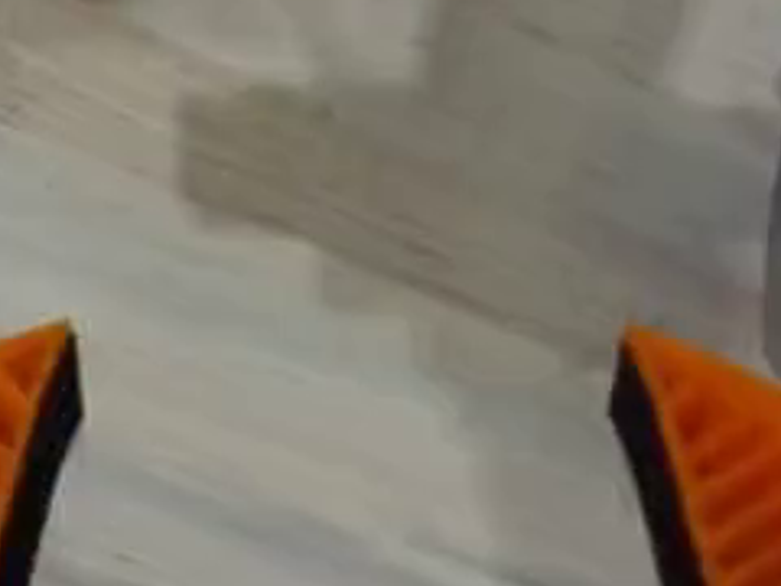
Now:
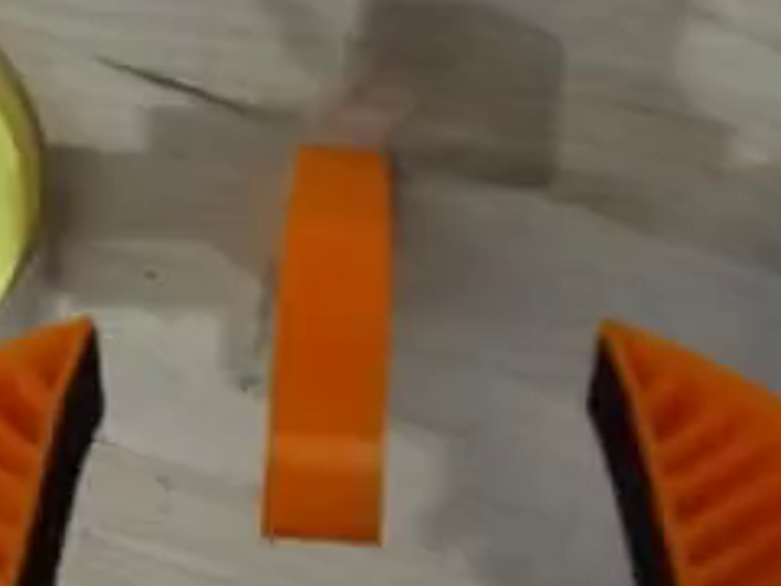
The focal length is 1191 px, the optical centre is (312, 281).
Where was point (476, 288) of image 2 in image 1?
out of view
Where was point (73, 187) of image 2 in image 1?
out of view
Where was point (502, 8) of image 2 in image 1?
out of view
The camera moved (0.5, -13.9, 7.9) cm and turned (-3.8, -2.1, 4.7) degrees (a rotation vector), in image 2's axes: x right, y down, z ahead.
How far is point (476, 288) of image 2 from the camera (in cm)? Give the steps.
Same point in image 1: out of view, so can't triangulate
Estimated depth ≈ 27.0 cm
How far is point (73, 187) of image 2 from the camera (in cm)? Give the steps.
Same point in image 1: out of view, so can't triangulate
Estimated depth ≈ 26.3 cm
